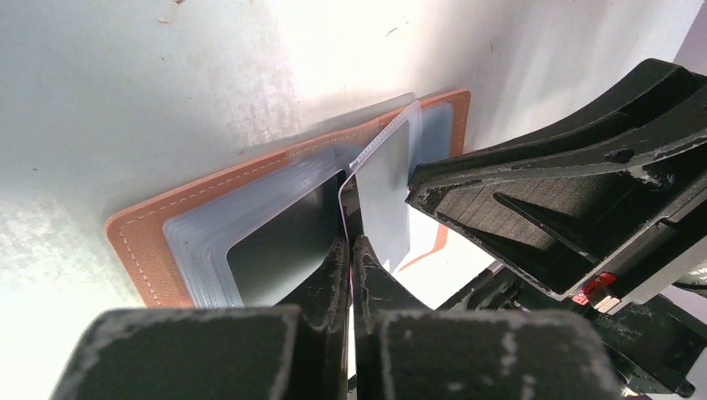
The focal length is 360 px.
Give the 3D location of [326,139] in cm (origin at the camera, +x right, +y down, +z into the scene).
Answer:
(-1.1, -2.3, 13.5)

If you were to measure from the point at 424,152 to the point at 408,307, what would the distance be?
10.9cm

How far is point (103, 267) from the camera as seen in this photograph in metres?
0.10

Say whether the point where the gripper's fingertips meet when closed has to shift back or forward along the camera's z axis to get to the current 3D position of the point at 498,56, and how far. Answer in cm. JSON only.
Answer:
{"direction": "forward", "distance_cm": 3.4}

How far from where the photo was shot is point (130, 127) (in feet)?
0.30

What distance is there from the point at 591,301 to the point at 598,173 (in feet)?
0.19

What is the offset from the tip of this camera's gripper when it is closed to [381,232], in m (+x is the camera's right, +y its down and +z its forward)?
(0.014, -0.003, 0.024)

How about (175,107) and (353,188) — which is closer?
(175,107)

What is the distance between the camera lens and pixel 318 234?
13.5 cm

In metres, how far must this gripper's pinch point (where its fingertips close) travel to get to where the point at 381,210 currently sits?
0.02

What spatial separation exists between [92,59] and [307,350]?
0.08 metres

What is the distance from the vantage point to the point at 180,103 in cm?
9.7

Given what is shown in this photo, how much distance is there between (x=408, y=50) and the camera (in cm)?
14.1

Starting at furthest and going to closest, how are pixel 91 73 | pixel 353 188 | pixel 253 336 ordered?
1. pixel 353 188
2. pixel 91 73
3. pixel 253 336

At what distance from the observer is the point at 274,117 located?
4.60 inches

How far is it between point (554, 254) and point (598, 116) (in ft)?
0.21

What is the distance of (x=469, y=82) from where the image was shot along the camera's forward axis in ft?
0.58

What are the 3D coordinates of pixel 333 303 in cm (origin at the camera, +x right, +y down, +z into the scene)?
(-0.5, 2.3, 8.0)

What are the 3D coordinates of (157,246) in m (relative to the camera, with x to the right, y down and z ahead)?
(-0.060, 0.013, 0.107)

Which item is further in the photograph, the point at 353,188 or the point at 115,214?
the point at 353,188

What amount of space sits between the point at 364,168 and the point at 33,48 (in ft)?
0.33

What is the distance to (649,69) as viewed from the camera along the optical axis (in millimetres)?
155

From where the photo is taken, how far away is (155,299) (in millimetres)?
115

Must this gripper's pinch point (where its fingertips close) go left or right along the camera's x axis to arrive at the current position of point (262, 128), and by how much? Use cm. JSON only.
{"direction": "left", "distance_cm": 2.9}

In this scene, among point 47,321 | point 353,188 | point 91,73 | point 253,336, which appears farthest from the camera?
point 353,188

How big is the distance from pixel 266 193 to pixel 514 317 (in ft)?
0.31

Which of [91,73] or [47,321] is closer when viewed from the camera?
[91,73]
